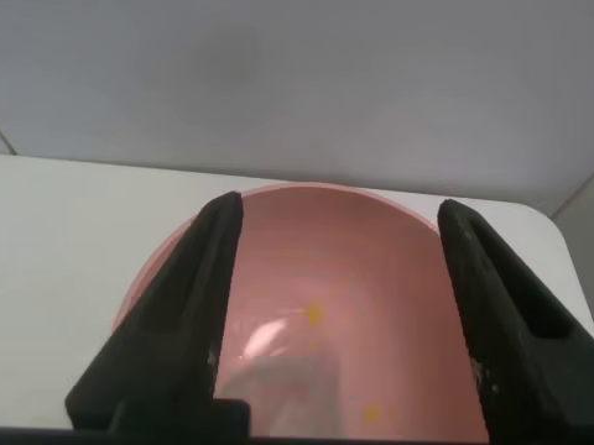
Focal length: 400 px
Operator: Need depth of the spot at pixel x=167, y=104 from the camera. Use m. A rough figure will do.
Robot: About 0.24 m.
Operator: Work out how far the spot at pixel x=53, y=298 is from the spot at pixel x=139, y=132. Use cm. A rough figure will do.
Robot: About 11 cm.
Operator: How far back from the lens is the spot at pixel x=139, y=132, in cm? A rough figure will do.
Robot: About 26 cm.
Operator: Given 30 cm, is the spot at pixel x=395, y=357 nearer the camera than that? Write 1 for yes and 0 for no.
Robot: 1
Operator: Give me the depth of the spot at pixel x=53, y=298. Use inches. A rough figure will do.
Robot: About 9 in.
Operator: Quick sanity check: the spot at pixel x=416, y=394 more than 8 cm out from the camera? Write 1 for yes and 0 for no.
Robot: 1
